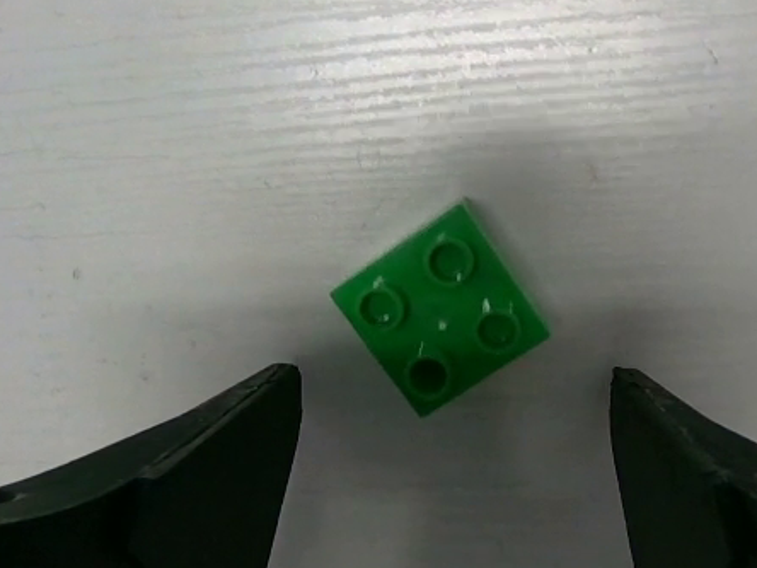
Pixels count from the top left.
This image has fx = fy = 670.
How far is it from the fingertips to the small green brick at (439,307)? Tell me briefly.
approx 0.025 m
